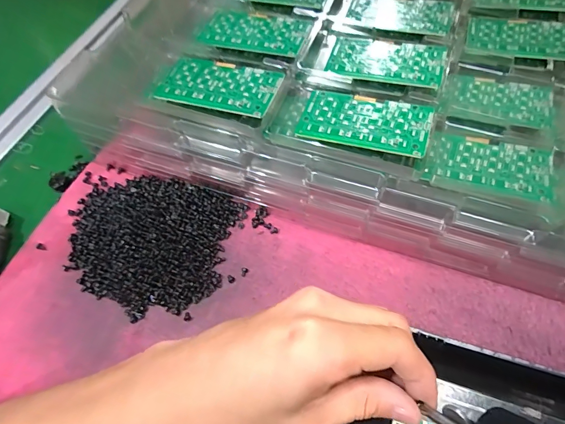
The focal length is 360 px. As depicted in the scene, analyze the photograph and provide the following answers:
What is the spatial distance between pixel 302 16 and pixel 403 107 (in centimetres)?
13.3

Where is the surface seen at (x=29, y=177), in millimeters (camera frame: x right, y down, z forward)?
(-228, -32, 353)

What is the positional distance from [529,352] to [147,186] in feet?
1.051

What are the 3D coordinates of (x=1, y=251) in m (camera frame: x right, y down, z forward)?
(-0.225, 0.032, 0.314)

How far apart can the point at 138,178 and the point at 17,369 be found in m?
0.162

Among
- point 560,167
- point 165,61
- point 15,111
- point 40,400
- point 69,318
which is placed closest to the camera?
point 40,400

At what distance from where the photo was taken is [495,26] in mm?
306

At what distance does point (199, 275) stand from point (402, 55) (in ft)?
0.796

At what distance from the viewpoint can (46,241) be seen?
0.311 metres

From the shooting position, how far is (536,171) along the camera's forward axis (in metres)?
0.240

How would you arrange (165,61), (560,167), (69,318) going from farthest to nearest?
(165,61) > (69,318) > (560,167)

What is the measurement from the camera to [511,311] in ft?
0.824

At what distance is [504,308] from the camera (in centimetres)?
25.3

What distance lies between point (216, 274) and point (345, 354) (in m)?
0.160

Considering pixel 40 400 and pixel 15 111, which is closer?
pixel 40 400

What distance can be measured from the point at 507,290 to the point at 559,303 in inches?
1.48

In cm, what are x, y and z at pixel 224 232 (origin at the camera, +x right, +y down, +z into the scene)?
(-4.7, 1.7, 30.2)

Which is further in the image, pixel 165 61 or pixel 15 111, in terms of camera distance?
pixel 15 111

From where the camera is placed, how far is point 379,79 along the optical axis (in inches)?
11.12

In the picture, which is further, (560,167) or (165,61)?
(165,61)

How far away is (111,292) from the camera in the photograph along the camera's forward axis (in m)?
0.284

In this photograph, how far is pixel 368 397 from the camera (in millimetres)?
167

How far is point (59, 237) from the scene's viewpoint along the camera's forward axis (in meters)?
0.312
